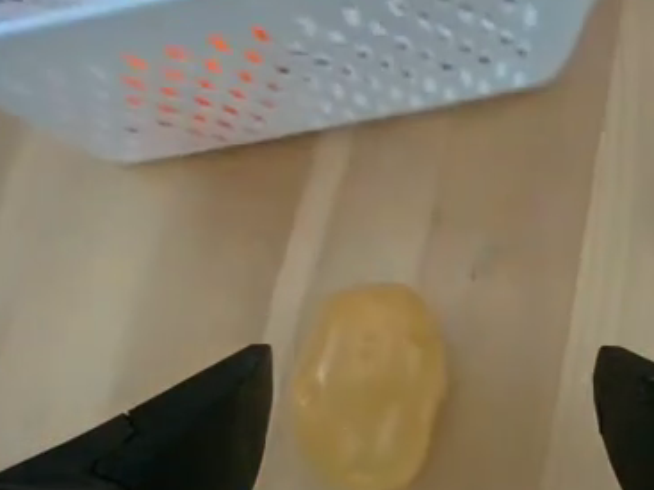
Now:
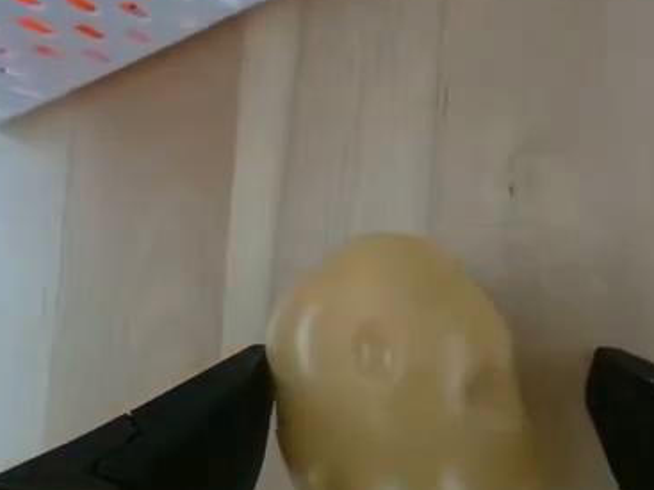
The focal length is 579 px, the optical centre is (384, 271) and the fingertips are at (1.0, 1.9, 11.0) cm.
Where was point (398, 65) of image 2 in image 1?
[412, 186]
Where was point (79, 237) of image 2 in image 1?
[169, 254]
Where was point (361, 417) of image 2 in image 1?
[351, 387]
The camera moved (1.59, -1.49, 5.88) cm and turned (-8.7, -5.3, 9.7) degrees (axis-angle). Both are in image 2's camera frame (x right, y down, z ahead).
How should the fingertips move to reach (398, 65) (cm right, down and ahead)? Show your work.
In image 1: (412, 186)
Lens distortion: small
With the camera's turn undone = (412, 186) rotated by (8.7, 5.3, -9.7) degrees = (445, 84)
Disparity in x = 445 - 398 = 47 px
Pixels from centre = 445 - 384 = 61 px
Depth = (focal length * move right - pixels from centre * move ahead) / disparity = (579 * 1.59 - 61 * 5.88) / 47 = (920.61 - 358.68) / 47 = 561.93 / 47 = 12.0 cm
Right of the camera = (x - centre x) * depth / focal length = (398 - 384) * 12.0 / 579 = 0.3 cm
Down from the camera = (y - centre y) * depth / focal length = (65 - 271) * 12.0 / 579 = -4.3 cm
Offset = (right, down, depth) - fingertips = (0.3, -4.3, 12.0) - (1.0, 1.9, 11.0) = (-0.7, -6.2, 1.0) cm
Between the fingers? no
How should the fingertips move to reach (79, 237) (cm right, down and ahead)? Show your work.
In image 1: (169, 254)
Lens distortion: small
With the camera's turn undone = (169, 254) rotated by (8.7, 5.3, -9.7) degrees = (219, 199)
Disparity in x = 219 - 79 = 140 px
Pixels from centre = 219 - 384 = -165 px
Depth = (focal length * move right - pixels from centre * move ahead) / disparity = (579 * 1.59 - (-165) * 5.88) / 140 = (920.61 - (-970.2)) / 140 = 1890.81 / 140 = 13.5 cm
Right of the camera = (x - centre x) * depth / focal length = (79 - 384) * 13.5 / 579 = -7.1 cm
Down from the camera = (y - centre y) * depth / focal length = (237 - 271) * 13.5 / 579 = -0.8 cm
Offset = (right, down, depth) - fingertips = (-7.1, -0.8, 13.5) - (1.0, 1.9, 11.0) = (-8.1, -2.7, 2.5) cm
Between the fingers? no
